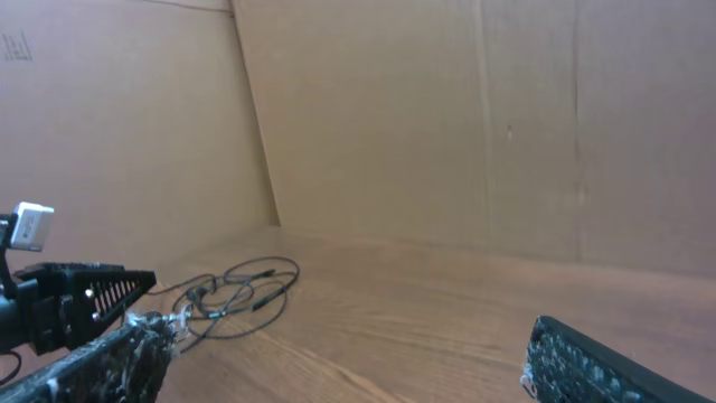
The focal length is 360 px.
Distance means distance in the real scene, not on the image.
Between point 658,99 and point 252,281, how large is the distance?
28.97 inches

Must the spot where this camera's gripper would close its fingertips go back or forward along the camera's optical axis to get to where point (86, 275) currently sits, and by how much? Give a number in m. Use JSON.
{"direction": "forward", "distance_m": 0.222}

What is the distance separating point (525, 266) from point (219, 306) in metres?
0.544

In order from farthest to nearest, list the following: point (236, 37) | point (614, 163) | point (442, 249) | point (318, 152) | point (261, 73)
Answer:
point (236, 37)
point (261, 73)
point (318, 152)
point (442, 249)
point (614, 163)

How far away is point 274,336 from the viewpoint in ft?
1.775

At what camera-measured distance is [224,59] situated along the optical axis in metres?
1.043

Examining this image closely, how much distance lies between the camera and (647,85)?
466 millimetres

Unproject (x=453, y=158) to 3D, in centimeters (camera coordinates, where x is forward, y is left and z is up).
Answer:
(67.8, -18.5, 7.7)

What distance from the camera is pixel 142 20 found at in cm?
89.2

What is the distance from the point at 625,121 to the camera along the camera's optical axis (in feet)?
1.611

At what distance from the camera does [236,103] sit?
1.080m

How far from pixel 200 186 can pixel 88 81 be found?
35.4cm

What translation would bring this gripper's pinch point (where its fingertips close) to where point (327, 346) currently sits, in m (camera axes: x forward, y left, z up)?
(0.397, 0.037, -0.165)

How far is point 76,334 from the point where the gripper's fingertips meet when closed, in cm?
32.8

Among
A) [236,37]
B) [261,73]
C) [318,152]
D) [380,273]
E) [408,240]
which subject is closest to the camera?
[380,273]

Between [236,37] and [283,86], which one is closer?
[283,86]

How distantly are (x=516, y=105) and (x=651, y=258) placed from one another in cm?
29.4

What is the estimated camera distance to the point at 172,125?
3.142 ft

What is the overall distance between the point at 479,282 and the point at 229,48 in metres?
0.934

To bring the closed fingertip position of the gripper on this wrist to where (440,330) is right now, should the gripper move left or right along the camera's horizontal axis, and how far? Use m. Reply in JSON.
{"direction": "right", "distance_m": 0.113}

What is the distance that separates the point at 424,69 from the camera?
0.671 metres

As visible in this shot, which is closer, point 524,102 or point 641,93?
point 641,93

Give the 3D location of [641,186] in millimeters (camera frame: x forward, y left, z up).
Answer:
(497, -397, 18)

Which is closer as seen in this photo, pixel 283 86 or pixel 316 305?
pixel 316 305

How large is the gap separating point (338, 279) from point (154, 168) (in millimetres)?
590

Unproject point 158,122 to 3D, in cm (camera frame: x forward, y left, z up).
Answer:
(93.0, 50.7, 19.8)

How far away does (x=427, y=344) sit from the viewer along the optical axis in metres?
0.457
